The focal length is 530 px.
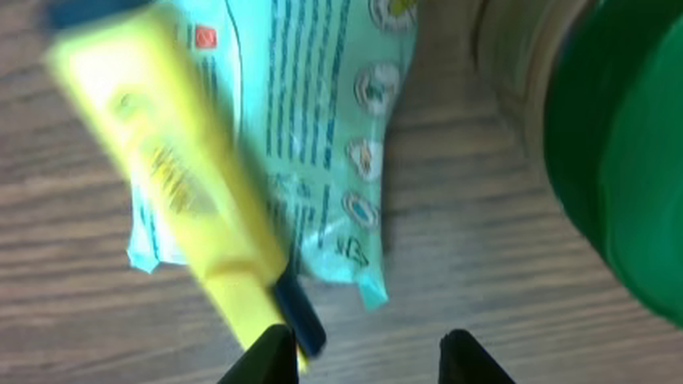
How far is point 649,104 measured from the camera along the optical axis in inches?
2.58

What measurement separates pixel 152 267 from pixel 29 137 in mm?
53

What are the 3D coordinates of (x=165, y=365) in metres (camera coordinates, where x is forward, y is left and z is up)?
(0.202, 0.065, -0.064)

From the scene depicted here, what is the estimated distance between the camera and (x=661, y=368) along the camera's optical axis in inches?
7.73

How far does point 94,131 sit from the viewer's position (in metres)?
0.159

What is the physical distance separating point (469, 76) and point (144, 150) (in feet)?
0.294

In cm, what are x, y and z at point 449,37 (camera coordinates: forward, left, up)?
(14.2, -3.0, 4.3)

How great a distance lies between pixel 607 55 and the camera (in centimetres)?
7.1

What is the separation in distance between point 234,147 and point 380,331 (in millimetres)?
93

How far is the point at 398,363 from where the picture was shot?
0.199 metres

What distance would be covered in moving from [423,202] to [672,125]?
0.102 metres

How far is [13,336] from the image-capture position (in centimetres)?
19.7

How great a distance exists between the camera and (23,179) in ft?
0.549

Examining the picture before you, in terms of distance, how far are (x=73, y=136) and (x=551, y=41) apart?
13.8 cm

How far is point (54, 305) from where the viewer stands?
19.0 cm

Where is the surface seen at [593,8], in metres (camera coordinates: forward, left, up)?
(0.078, -0.039, 0.029)

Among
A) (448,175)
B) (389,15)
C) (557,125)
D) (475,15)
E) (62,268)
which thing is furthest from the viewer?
(62,268)

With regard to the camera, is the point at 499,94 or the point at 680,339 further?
the point at 680,339

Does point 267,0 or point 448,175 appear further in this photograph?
point 448,175

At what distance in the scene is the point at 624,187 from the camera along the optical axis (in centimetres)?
7.1

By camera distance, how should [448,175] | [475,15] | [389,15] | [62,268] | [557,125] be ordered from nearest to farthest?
[557,125] → [389,15] → [475,15] → [448,175] → [62,268]

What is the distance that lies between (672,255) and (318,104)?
7.8 cm

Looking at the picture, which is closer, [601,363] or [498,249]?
[498,249]
